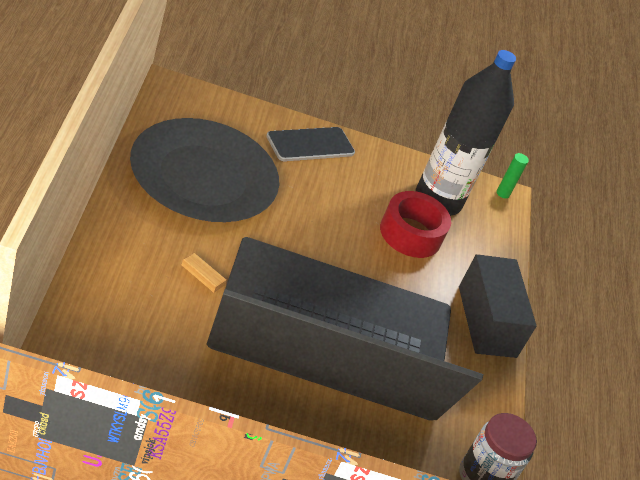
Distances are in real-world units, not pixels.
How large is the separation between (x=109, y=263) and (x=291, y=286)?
274 mm

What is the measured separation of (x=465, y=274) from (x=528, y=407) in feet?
3.511

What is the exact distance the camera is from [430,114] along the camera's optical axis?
3617 mm

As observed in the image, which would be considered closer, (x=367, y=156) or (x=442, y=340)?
(x=442, y=340)

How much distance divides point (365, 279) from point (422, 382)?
0.315m

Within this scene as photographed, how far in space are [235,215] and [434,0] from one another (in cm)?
241.2

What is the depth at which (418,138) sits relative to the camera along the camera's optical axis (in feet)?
11.532

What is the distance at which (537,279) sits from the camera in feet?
10.561

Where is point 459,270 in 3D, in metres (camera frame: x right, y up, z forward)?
(0.229, -0.050, 1.955)

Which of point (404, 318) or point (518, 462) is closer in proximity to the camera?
point (518, 462)

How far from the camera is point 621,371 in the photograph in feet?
10.033

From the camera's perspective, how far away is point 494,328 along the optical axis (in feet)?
5.875

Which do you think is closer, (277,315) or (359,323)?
(277,315)

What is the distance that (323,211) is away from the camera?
6.442ft

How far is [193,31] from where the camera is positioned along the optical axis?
357.6 cm

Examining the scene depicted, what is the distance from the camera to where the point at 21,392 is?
1.352 metres

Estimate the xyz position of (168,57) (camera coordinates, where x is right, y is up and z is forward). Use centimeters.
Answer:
(-43.8, 52.8, 345.2)
